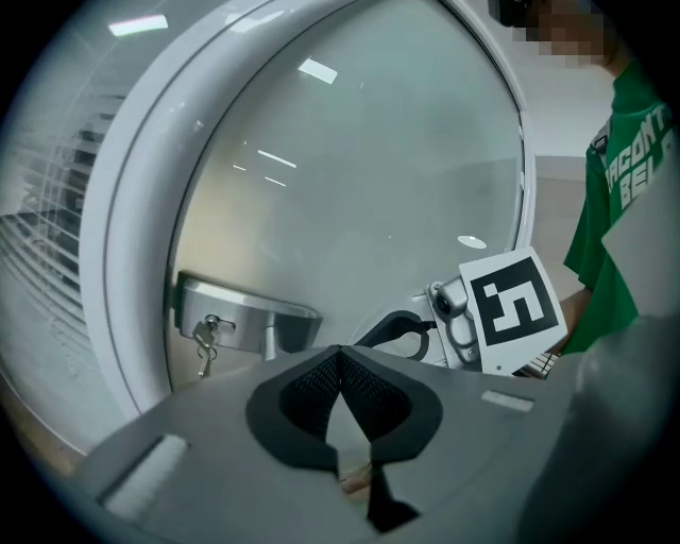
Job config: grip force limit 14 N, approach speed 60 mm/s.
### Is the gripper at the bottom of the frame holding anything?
Nothing that I can see.

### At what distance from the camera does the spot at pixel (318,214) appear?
17.7 cm

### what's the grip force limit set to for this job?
The grip force limit is 14 N.

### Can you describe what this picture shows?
A fisheye view over a dark gripper facing a glass door with a metal lock and keys, with a second gripper carrying a square black-and-white marker and a person in a green shirt on the right.

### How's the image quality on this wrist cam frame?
It's a fisheye view with dark corners, a bit soft but clear enough to make out the main objects.

